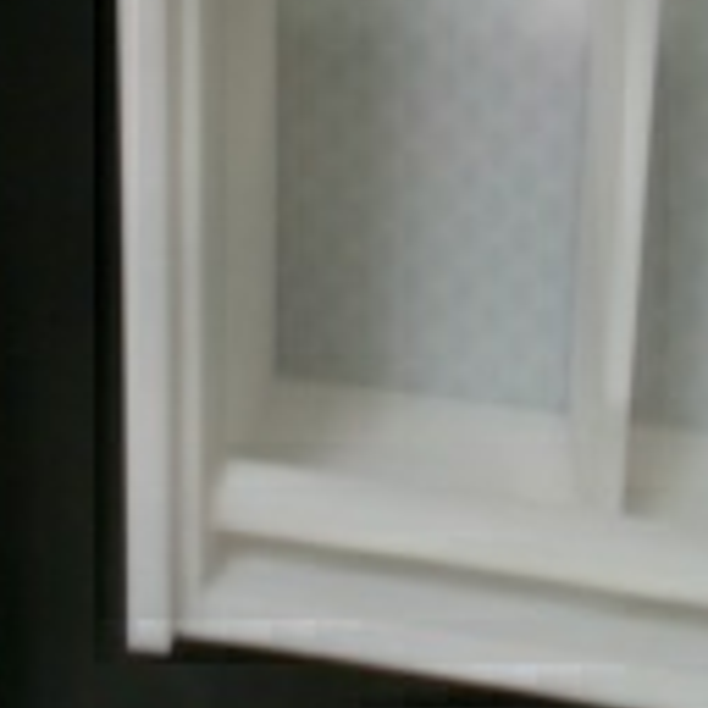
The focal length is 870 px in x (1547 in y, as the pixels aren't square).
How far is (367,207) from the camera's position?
17.4cm

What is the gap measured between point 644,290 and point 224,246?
0.269 ft

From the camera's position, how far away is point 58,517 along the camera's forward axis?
0.644ft

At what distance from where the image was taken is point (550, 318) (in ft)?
0.573

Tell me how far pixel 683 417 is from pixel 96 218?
12.2cm

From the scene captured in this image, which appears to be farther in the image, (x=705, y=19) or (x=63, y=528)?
(x=63, y=528)

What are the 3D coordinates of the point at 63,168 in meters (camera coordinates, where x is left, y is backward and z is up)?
(0.060, -0.181, 0.022)

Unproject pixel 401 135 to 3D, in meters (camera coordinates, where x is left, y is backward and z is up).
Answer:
(-0.009, -0.171, 0.024)

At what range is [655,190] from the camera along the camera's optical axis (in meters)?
0.167

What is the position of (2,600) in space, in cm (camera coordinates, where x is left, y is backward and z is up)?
(7.9, -20.2, -3.1)

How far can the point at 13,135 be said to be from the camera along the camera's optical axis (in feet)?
0.594

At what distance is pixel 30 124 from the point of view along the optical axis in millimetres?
180

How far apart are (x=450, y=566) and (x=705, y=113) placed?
0.241ft

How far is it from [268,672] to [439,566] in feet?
0.237

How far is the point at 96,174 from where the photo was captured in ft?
0.593

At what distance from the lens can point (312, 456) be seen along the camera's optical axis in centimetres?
17.1

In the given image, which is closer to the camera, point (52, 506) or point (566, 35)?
point (566, 35)

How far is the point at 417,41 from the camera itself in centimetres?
16.7

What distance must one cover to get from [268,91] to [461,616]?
7.1 cm

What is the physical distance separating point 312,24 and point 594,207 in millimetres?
57
